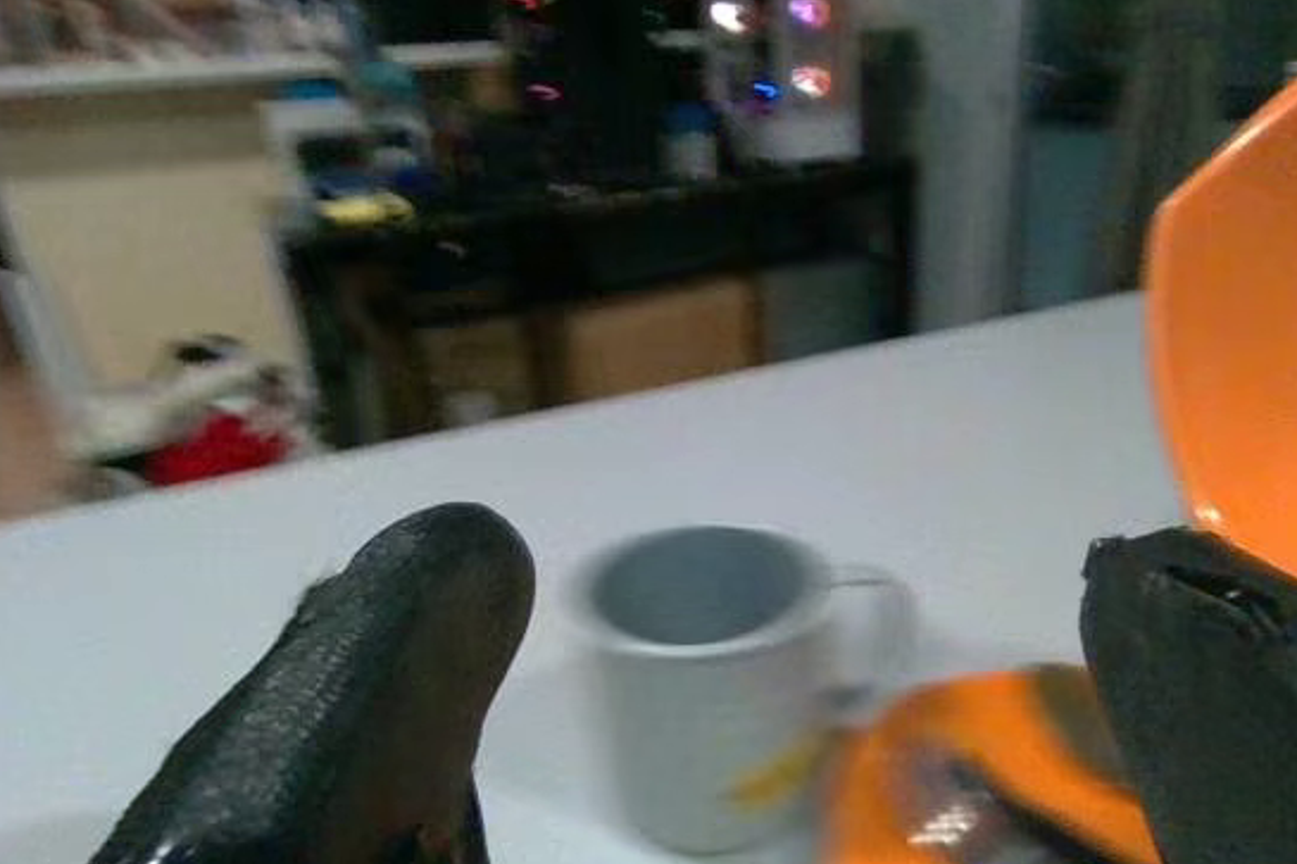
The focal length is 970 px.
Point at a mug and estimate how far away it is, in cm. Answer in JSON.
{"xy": [696, 670], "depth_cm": 28.2}
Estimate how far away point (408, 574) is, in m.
0.08
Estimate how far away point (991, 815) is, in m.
0.30
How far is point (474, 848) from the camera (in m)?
0.09
